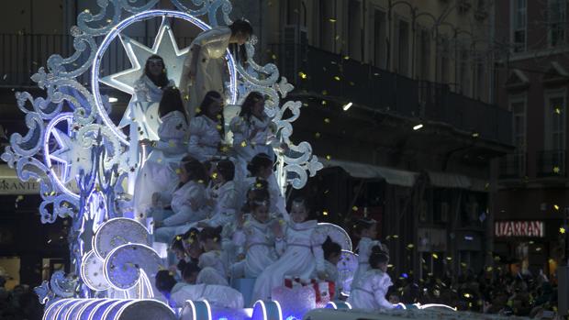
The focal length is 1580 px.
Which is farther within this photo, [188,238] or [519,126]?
[519,126]

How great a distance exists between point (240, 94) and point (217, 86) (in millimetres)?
1006

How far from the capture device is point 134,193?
1916 centimetres

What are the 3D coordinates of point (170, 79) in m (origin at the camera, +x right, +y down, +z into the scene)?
(-1.47, -1.04, 20.30)

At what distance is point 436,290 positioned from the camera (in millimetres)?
25969

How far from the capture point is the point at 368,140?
3500cm

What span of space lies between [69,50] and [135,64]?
8753 millimetres

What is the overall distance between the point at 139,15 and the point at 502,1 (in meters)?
31.4

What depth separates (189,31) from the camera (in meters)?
29.8

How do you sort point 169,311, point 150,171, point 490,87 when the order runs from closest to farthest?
point 169,311, point 150,171, point 490,87

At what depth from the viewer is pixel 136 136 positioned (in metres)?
19.7

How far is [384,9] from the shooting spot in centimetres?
3778

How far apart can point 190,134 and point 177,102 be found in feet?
1.72

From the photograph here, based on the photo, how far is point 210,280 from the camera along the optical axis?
15914 mm

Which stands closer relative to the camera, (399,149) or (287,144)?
(287,144)

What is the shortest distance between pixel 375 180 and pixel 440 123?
3366 mm

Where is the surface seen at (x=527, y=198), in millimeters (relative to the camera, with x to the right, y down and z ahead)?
(7529, 1195, 48938)

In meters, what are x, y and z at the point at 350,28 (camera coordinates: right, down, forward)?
(1.49, -2.98, 35.84)

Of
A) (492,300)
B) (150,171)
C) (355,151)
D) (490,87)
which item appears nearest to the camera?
(150,171)

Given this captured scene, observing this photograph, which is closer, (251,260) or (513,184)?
(251,260)

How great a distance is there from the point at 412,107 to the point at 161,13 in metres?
16.1

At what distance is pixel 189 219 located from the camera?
18.0m

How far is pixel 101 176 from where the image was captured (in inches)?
754
